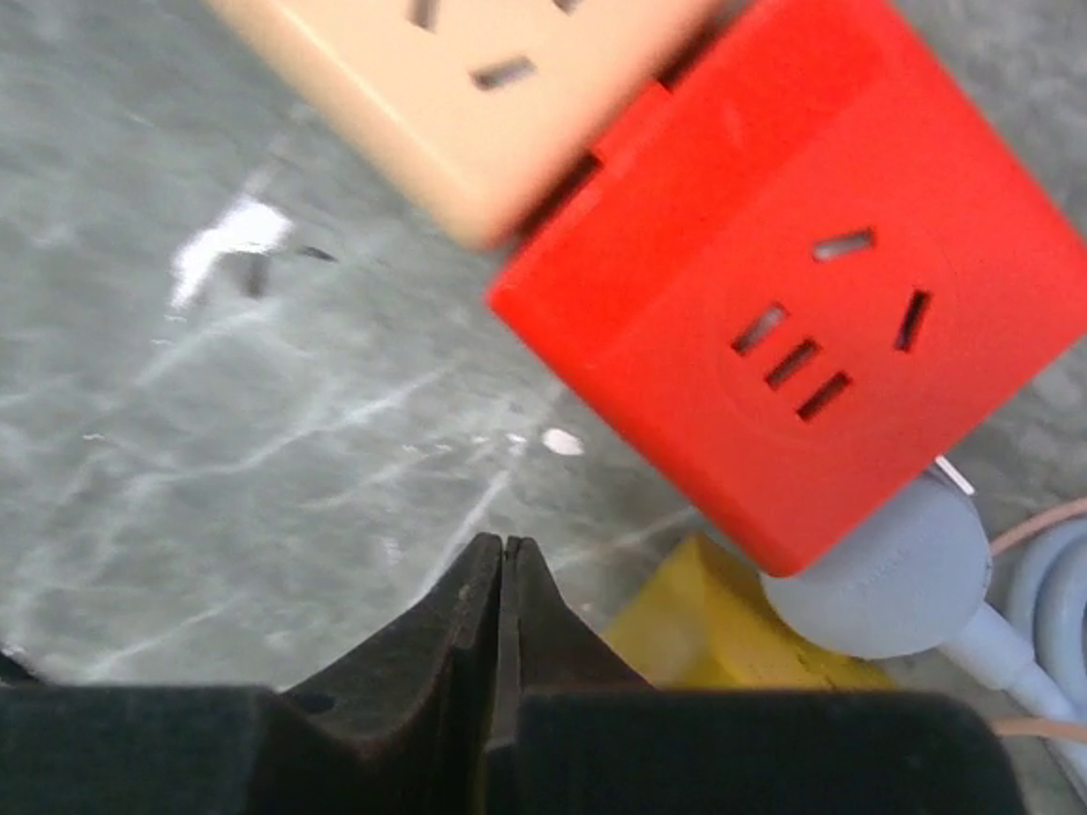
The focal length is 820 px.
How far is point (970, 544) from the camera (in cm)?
13.4
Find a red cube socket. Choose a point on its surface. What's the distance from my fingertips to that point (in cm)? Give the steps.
Where the fingertips would meet: pixel (502, 552), depth ~ 14.9 cm
Red cube socket: pixel (810, 274), depth ~ 10.0 cm
Forward = object depth - fingertip depth = 10.0 - 14.9 = -4.9 cm
Right of the fingertips ~ 4.0 cm
Down from the fingertips ~ -4.0 cm
Total distance = sqrt(forward**2 + right**2 + down**2) = sqrt((-4.9)**2 + 4.0**2 + (-4.0)**2) = 7.5 cm
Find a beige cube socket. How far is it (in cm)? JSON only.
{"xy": [470, 89], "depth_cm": 10.6}
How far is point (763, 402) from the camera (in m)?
0.106
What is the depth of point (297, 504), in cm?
18.7
